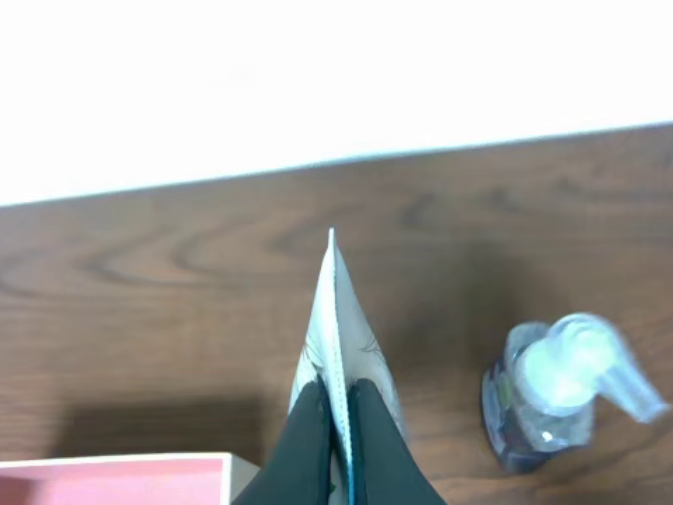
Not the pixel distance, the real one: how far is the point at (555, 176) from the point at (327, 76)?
The distance is about 261 mm.
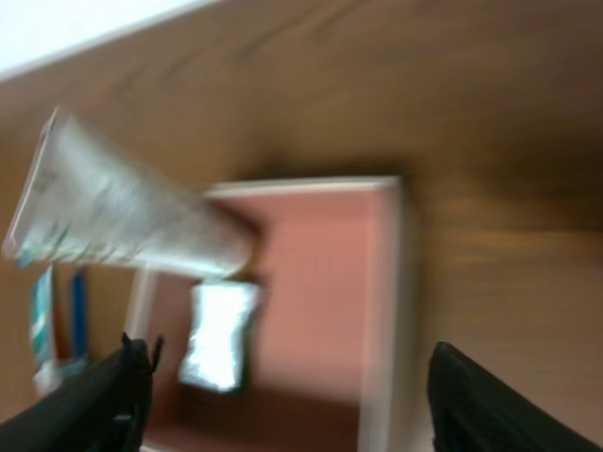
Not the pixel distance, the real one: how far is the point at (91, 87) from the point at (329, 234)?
The distance is about 440 mm.
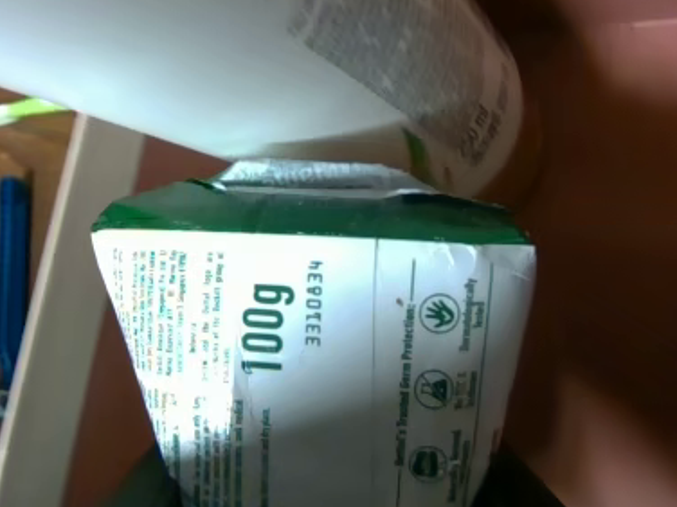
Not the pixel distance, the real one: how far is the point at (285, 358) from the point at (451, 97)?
The distance is about 60 mm.
